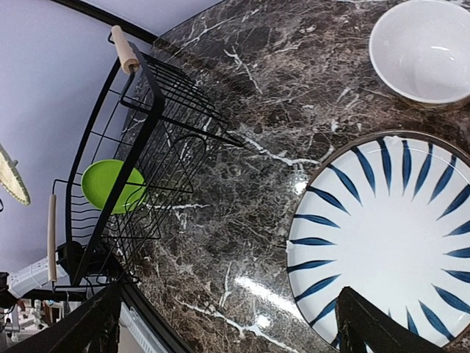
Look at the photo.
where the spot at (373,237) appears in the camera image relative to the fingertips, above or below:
above
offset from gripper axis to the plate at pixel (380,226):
0.134 m right, 0.035 m down
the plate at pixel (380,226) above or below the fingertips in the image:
above
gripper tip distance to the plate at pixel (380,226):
0.167 m
